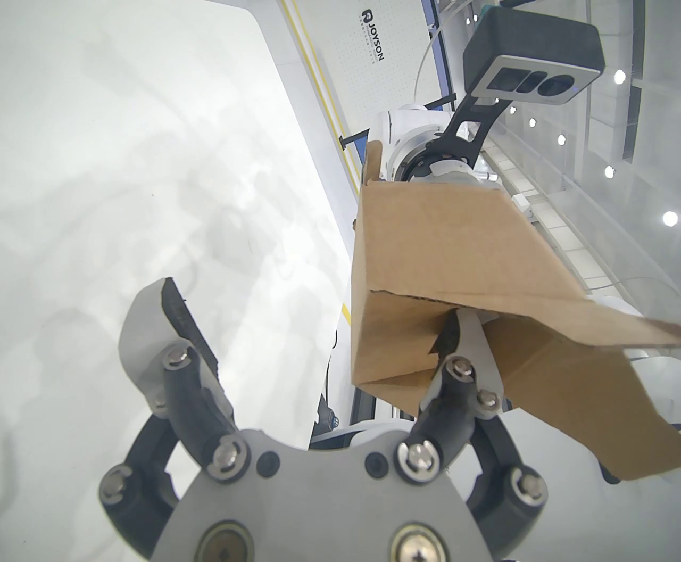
**Question:** Which sits closer to the camera, pixel (305, 52) or pixel (59, 153), in this frame?
**Answer:** pixel (59, 153)

**Question:** What's nearer the camera in this picture, pixel (434, 60) or pixel (240, 34)?
**Answer:** pixel (240, 34)

**Question:** Please verify whether the lens is less than 40 centimeters from pixel (106, 350). (yes/no)
**Answer:** Yes.

**Question:** Does pixel (461, 204) or pixel (215, 188) sit farther from the camera?
**Answer:** pixel (215, 188)

